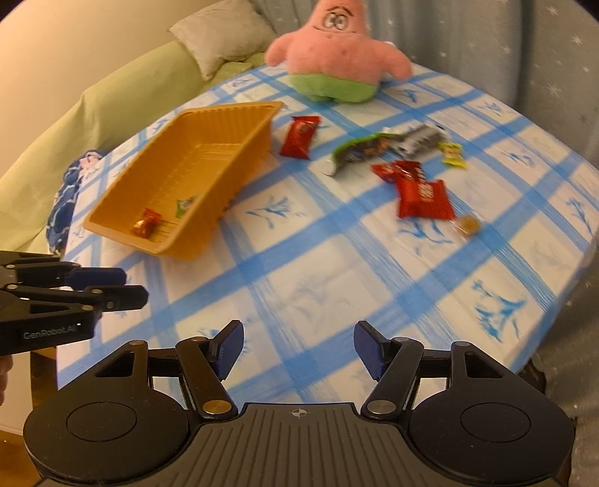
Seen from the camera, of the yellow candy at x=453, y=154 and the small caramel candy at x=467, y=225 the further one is the yellow candy.
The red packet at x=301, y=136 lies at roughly 35 centimeters from the camera.
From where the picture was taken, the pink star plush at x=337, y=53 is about 33 centimeters away.
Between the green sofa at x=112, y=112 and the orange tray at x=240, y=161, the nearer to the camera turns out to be the orange tray.
